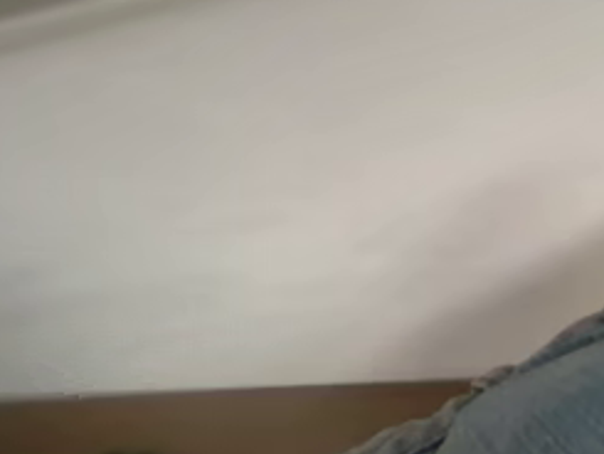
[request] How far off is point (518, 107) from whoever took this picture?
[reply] 0.469 m.
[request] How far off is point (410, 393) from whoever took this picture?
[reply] 0.682 m.
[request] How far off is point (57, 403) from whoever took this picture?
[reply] 0.900 m.
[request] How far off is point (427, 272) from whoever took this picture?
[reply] 0.596 m.
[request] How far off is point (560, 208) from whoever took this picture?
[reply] 0.509 m.
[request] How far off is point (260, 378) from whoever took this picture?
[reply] 0.774 m.
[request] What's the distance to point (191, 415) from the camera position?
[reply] 0.791 m.
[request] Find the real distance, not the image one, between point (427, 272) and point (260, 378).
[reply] 0.246 m.
